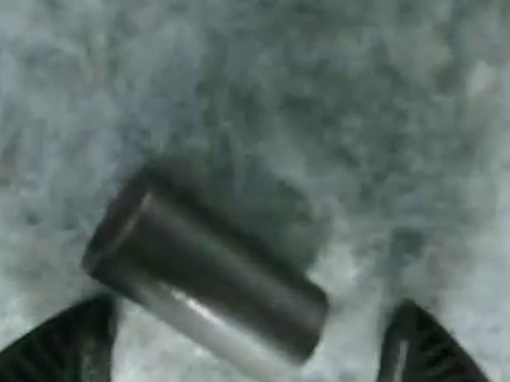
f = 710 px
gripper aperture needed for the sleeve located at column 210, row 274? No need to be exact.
2 cm.
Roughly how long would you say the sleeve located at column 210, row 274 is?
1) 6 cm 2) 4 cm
2)
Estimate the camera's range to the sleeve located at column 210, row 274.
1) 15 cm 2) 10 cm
2)
